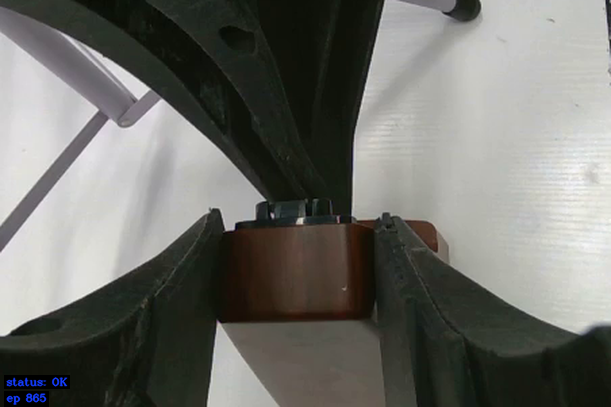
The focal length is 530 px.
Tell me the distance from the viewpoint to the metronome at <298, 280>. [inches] roughly 5.1 inches
